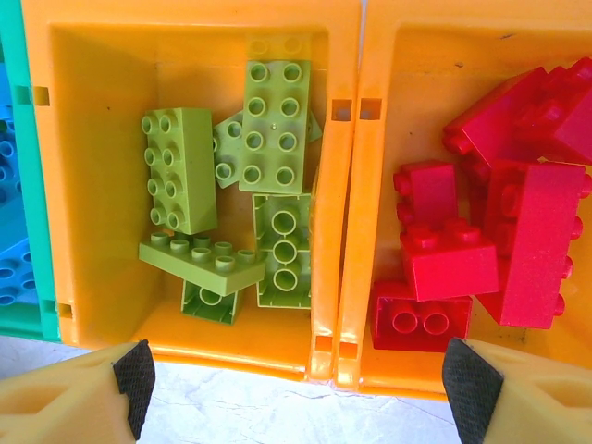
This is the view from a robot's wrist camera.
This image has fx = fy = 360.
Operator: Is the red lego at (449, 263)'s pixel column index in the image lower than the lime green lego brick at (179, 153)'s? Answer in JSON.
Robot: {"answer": "no"}
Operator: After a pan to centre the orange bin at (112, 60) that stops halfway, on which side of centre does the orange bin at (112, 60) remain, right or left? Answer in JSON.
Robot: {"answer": "left"}
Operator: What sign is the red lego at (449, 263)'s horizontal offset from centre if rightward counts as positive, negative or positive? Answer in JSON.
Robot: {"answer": "positive"}
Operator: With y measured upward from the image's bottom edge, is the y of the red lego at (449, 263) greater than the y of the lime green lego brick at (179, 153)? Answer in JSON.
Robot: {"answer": "no"}
